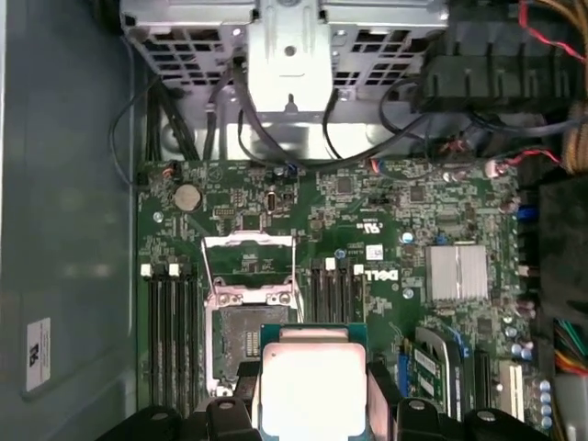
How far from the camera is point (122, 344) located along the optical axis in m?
0.26

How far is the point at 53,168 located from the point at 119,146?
0.09m

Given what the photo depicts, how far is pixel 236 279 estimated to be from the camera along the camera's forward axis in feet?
0.93

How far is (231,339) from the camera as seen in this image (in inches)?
10.95

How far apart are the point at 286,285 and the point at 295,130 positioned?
12.8 centimetres

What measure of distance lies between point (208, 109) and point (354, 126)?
12.2cm

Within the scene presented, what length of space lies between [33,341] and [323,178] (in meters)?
0.21

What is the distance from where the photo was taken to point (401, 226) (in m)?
0.29

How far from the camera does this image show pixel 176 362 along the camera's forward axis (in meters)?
0.27

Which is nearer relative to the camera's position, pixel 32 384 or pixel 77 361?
pixel 32 384

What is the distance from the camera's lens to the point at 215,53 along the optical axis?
0.25m

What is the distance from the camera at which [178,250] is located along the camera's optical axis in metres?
0.28

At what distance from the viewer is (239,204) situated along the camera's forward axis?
0.938ft

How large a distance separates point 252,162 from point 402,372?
0.655ft

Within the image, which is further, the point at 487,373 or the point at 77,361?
the point at 487,373

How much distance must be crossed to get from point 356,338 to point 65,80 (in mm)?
193

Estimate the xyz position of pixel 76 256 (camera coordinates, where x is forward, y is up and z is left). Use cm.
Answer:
(20.1, -1.8, 12.0)

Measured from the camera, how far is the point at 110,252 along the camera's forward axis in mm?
244

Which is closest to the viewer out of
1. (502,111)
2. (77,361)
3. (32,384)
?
(32,384)

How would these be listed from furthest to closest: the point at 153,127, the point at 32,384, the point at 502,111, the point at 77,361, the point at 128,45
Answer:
1. the point at 153,127
2. the point at 128,45
3. the point at 502,111
4. the point at 77,361
5. the point at 32,384

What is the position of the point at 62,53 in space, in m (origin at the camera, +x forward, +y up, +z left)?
(0.185, 0.088, 0.118)

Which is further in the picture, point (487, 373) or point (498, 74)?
point (487, 373)

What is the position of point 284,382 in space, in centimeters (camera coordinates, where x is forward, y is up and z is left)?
(14.6, -6.4, 0.3)
